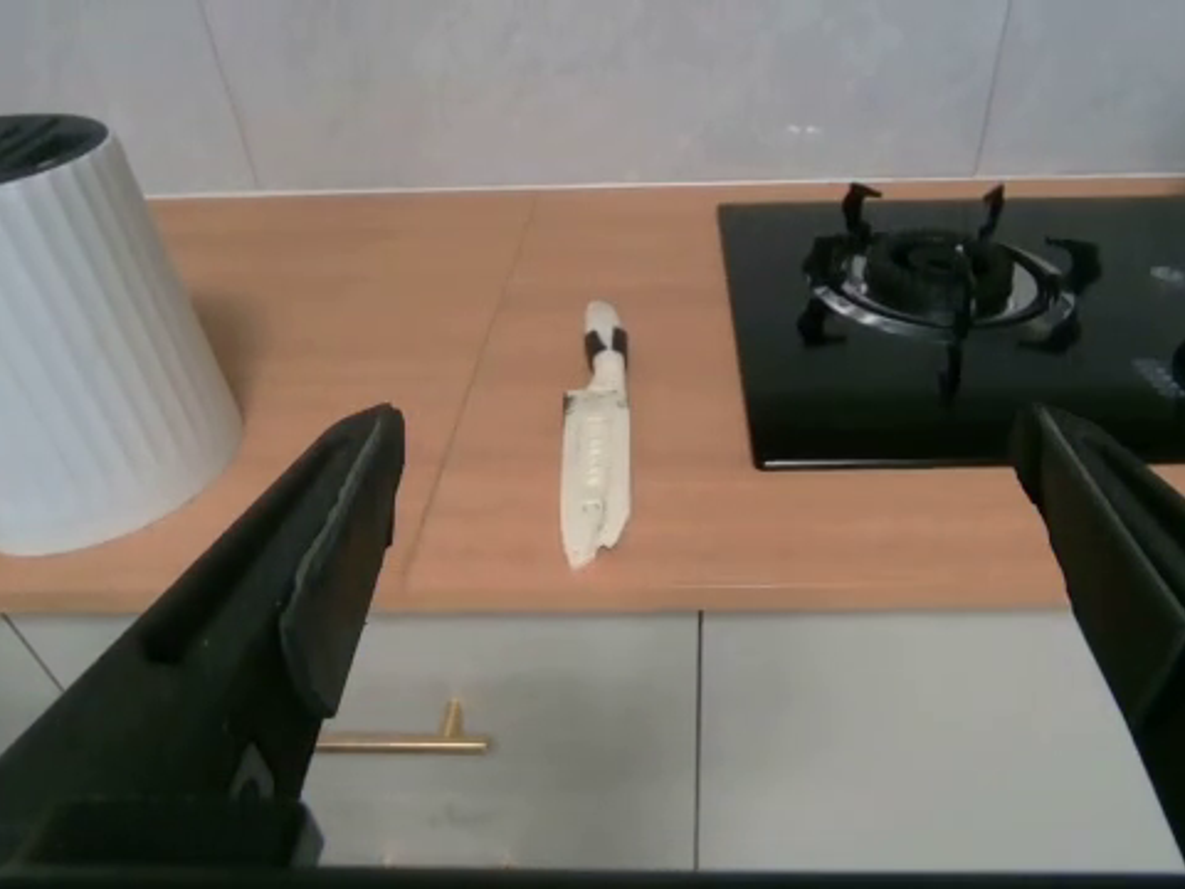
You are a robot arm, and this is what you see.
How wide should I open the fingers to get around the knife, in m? 0.038 meters
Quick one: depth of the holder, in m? 0.385 meters
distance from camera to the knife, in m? 0.463 meters
